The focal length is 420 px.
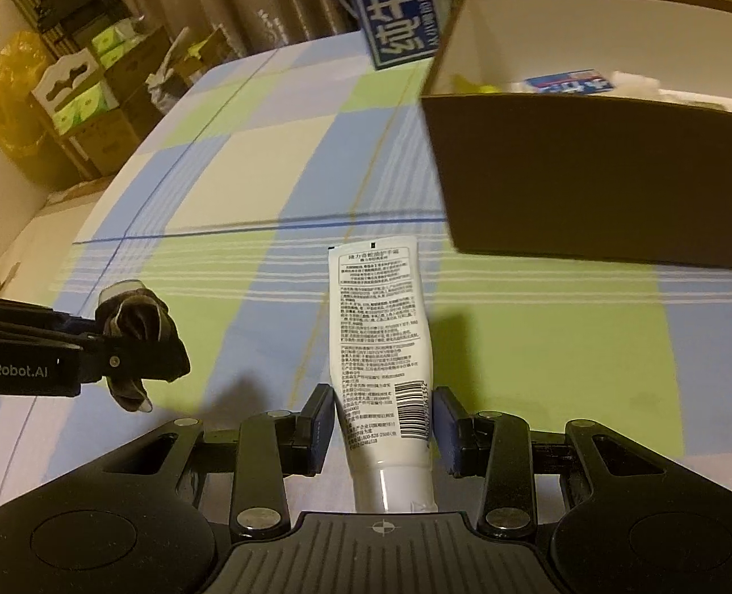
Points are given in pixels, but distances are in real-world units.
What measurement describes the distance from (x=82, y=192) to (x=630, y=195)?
1.562 metres

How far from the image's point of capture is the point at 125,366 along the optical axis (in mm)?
172

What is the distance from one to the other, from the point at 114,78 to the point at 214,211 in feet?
3.158

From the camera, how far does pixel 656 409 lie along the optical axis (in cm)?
18.1

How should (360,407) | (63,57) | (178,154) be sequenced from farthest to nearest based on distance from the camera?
(63,57), (178,154), (360,407)

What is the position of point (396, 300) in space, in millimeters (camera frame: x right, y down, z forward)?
(12, 1, 169)

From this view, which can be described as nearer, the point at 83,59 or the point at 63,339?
the point at 63,339

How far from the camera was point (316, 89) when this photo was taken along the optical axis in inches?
19.74

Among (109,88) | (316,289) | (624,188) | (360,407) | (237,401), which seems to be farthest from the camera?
(109,88)

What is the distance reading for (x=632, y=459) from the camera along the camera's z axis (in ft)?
0.224

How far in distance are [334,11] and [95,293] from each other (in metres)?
1.365

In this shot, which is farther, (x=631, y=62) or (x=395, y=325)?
(x=631, y=62)

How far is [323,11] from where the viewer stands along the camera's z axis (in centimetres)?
130.3

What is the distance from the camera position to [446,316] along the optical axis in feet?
0.845

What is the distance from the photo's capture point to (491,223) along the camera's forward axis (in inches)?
9.91

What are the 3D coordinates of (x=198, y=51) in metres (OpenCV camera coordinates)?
(-0.466, -0.670, 0.965)

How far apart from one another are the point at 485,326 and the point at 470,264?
50mm

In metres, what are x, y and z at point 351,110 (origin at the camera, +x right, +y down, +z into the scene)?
(-0.018, -0.205, 0.441)

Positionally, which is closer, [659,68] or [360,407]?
[360,407]

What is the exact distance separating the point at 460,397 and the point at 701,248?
180mm

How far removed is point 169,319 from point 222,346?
0.096 meters

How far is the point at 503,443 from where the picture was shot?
81mm

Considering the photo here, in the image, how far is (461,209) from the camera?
250mm
